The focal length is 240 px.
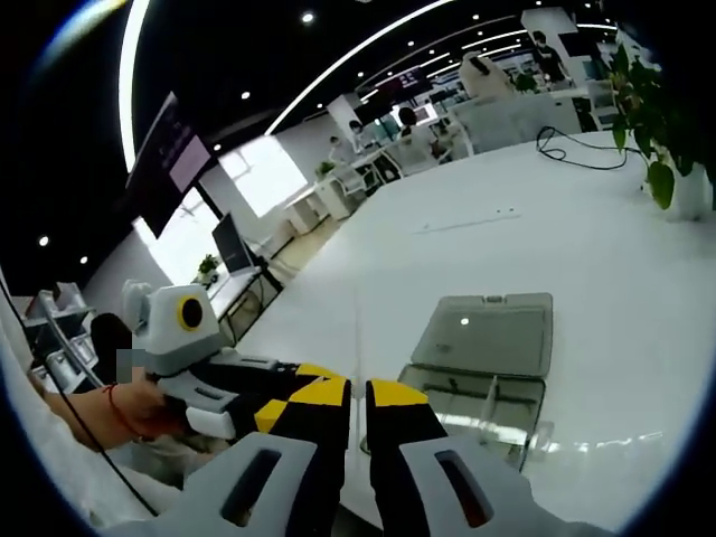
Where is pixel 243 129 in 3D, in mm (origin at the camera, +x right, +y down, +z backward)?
(-2571, -3224, -4106)

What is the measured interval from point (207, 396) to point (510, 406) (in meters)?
0.270

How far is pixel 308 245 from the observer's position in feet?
13.598

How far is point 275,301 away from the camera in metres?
0.782

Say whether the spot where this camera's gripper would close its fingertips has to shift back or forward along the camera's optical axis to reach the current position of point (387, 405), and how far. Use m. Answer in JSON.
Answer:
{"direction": "back", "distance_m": 0.042}

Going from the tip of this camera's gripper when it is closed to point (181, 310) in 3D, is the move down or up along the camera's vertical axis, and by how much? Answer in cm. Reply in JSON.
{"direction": "up", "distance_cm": 3.5}

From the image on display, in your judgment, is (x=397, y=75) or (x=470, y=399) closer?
(x=470, y=399)

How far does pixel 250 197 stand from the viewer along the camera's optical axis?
459.3 centimetres

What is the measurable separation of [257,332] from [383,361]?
48.2 cm

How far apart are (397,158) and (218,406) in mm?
2309

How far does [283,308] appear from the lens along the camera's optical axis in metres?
0.697

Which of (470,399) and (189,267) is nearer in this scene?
(470,399)

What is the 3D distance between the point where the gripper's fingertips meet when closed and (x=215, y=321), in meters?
0.140

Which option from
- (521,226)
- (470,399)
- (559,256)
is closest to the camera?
(470,399)

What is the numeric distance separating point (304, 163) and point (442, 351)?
6.030m

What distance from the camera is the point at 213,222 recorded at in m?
4.026

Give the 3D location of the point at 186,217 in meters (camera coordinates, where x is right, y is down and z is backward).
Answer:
(-3.414, -1.114, -3.694)

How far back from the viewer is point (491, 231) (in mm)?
427

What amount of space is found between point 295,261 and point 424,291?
3.568m

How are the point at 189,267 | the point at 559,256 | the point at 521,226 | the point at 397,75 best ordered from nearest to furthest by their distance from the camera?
the point at 559,256, the point at 521,226, the point at 397,75, the point at 189,267

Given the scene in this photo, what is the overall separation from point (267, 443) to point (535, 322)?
0.925 ft

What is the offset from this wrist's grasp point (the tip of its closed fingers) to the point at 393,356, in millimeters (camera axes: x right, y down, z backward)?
(48, 62, -212)

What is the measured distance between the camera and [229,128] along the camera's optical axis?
3667 mm

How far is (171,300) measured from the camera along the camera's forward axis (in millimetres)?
133

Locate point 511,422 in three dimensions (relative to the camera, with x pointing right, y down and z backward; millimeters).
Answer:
(154, 150, -166)

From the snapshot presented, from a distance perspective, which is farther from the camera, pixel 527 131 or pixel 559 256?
pixel 527 131

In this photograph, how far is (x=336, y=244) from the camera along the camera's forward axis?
88.7 cm
